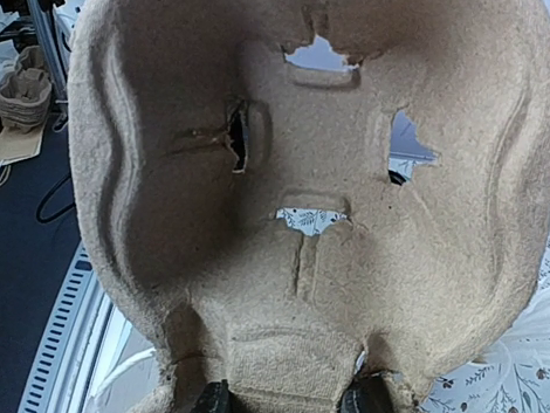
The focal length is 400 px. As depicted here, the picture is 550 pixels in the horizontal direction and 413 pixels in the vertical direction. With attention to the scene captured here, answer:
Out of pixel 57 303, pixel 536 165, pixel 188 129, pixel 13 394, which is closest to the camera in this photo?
pixel 536 165

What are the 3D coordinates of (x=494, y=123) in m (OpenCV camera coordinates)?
(0.046, -0.017, 0.074)

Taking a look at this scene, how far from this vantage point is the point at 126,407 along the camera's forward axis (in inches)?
15.77

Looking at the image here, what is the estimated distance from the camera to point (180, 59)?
0.272 ft

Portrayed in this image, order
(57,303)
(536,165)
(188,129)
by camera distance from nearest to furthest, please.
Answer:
1. (536,165)
2. (188,129)
3. (57,303)

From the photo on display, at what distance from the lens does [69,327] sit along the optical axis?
17.95 inches

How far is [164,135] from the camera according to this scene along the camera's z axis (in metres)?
0.087

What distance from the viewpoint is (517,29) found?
0.210 feet

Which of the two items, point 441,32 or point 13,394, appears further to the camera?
point 13,394

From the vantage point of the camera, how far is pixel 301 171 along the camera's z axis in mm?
120

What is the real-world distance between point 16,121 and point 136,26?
0.735m

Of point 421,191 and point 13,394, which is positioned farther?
point 13,394

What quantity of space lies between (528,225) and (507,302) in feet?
0.060

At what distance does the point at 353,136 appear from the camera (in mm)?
116

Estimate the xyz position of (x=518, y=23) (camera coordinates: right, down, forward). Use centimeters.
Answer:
(4.8, -3.6, 6.3)

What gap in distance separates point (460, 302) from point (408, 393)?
0.086 ft

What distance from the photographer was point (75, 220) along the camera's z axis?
1.848ft

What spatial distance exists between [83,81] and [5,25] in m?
1.374

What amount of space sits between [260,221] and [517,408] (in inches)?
19.54

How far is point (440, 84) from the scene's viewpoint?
9.2 centimetres

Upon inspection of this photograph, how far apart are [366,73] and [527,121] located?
5.0 cm

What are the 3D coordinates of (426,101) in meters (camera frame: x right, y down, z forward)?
(0.041, -0.028, 0.100)

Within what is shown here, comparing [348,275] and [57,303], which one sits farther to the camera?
[57,303]
